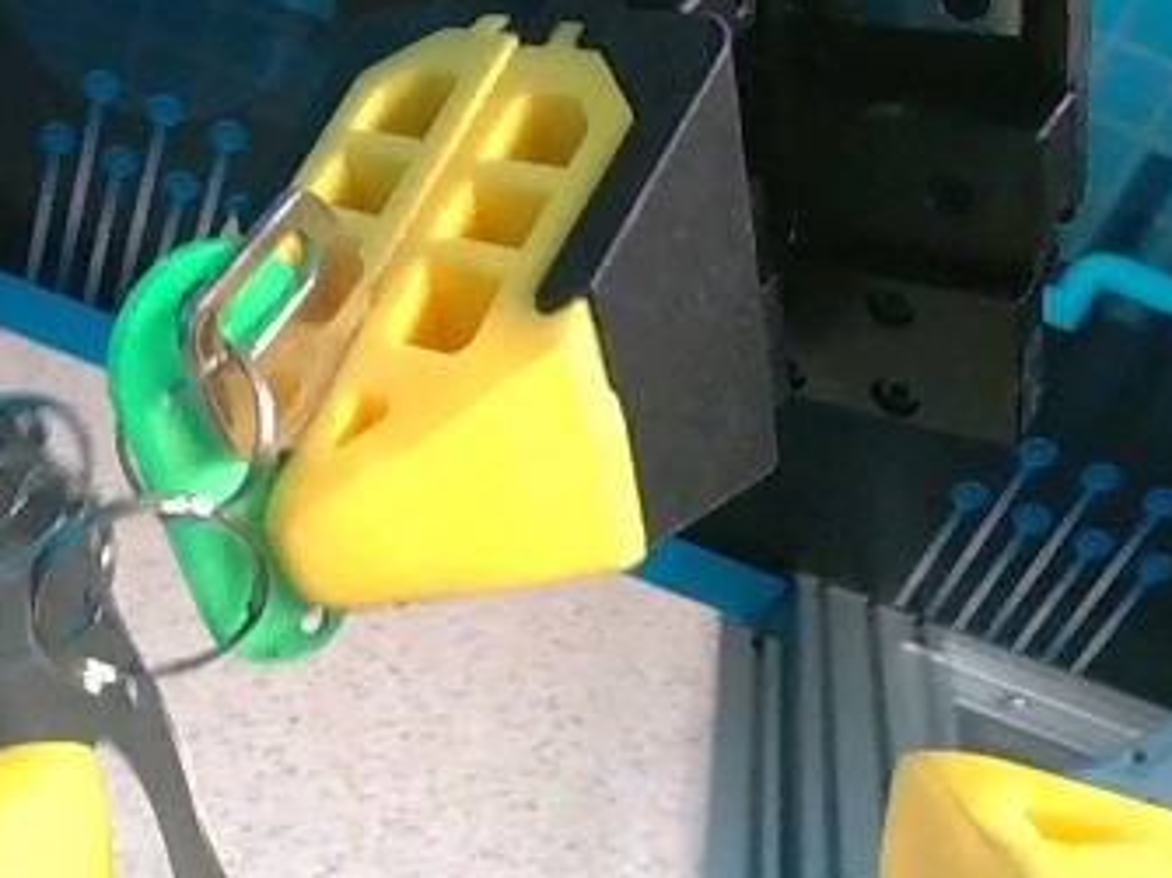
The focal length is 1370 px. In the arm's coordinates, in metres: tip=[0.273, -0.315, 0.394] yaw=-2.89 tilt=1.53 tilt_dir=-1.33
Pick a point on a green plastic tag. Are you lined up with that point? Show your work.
Green plastic tag: pixel (176, 445)
Spot straight below the gripper: below the picture
Error right in the picture ~ -0.030 m
Error up in the picture ~ 0.039 m
Picture right, in the arm's axes = (cos(yaw), sin(yaw)) = (cos(-2.89), sin(-2.89)) = (-0.969, -0.249)
Picture up, in the arm's axes = (-sin(yaw), cos(yaw)) = (0.249, -0.969)
Move = error right * picture right + error up * picture up = -0.030 * (-0.969, -0.249) + 0.039 * (0.249, -0.969) = (0.039, -0.030) m
New position = tip + move = (0.273, -0.315) + (0.039, -0.030) = (0.312, -0.345) m
Distance to move = sqrt(0.039**2 + (-0.030)**2) = 0.049 m
Lined up (within 0.02 m)? 0.049 >= 0.02, so no
